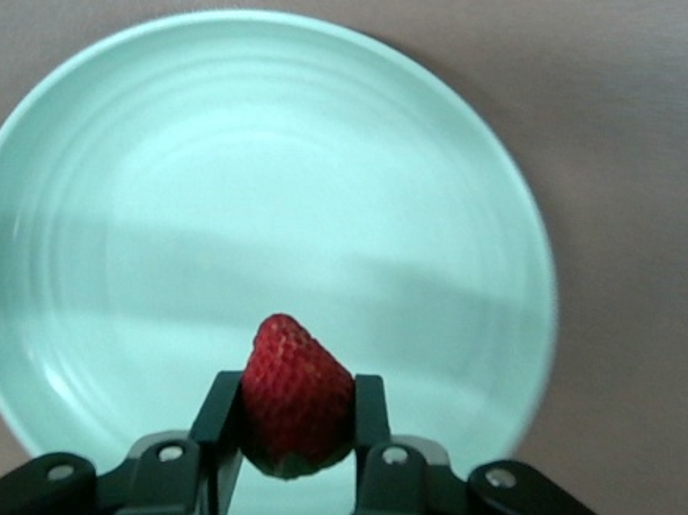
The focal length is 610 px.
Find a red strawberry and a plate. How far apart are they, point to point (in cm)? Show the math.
Red strawberry: at (297, 394), depth ≈ 13.9 cm
Plate: at (214, 171), depth ≈ 21.0 cm
Offset in the image plane ≈ 6.4 cm
Depth offset = 21.0 − 13.9 = 7.1 cm
Distance = √(offset in the image plane² + depth offset²) = √(6.4² + 7.1²) = 9.6 cm
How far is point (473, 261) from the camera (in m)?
0.203
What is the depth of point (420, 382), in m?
0.221
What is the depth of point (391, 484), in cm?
10.8
